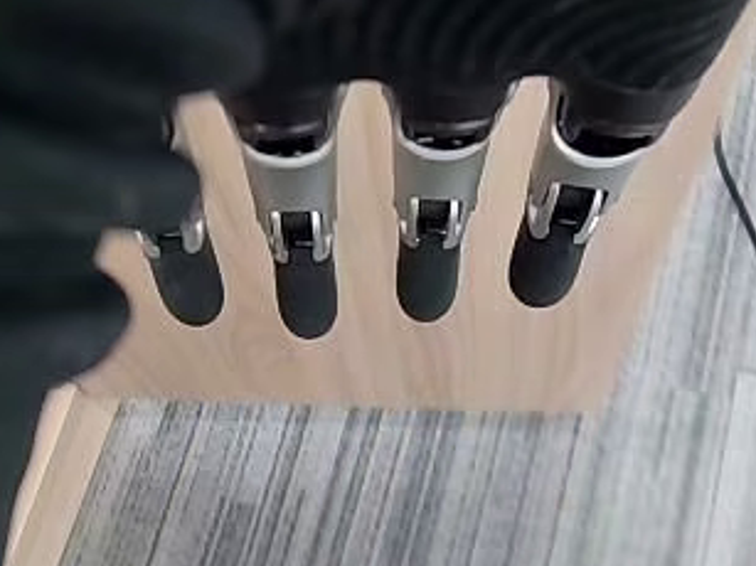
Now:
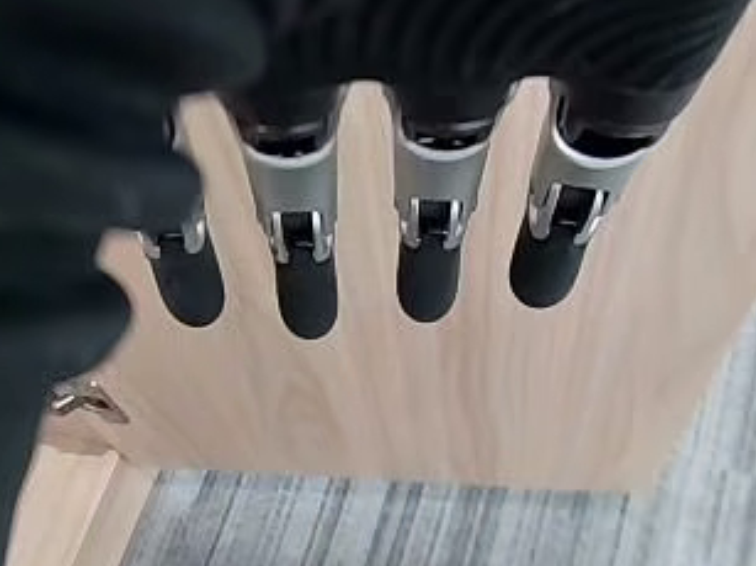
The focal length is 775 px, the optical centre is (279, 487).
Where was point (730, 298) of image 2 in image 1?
[667, 209]
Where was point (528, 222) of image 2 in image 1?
on the gripper
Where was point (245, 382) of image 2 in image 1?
hidden
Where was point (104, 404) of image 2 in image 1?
hidden
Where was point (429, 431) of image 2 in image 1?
[385, 355]
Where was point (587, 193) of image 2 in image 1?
on the gripper
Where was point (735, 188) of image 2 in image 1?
hidden
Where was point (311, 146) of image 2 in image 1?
on the gripper
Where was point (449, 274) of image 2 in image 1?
on the gripper
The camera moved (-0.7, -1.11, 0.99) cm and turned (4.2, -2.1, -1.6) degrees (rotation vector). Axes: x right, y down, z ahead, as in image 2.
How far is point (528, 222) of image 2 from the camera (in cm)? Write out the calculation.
Match in image 1: it moves with the camera, so can't triangulate
Depth ~ 14.9 cm
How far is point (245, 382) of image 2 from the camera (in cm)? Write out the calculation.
Match in image 1: hidden, so can't triangulate
Depth ~ 50.2 cm
